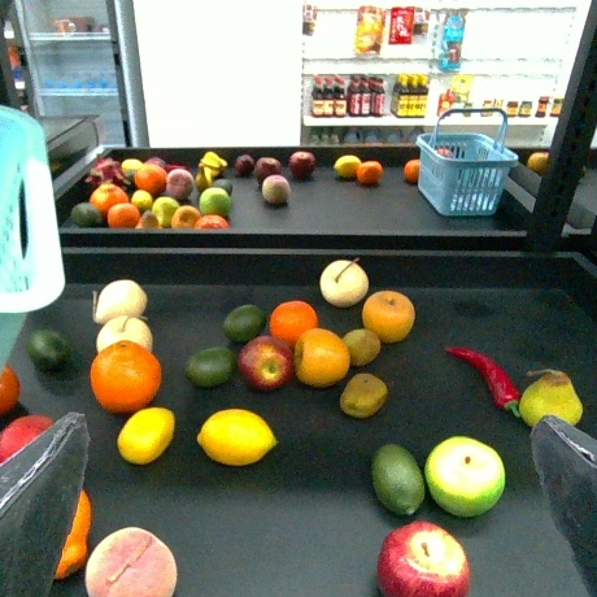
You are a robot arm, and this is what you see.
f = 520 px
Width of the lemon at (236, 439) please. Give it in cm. 8.1 cm or so.
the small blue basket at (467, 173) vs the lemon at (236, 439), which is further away The small blue basket is further.
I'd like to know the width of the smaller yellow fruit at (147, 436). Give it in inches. Around 3.2 in across.
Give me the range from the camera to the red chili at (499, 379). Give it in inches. It's 29.2 in away.
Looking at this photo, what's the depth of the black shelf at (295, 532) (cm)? Maybe 56.1 cm.
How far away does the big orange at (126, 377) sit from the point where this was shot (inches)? I'd estimate 27.0 in.
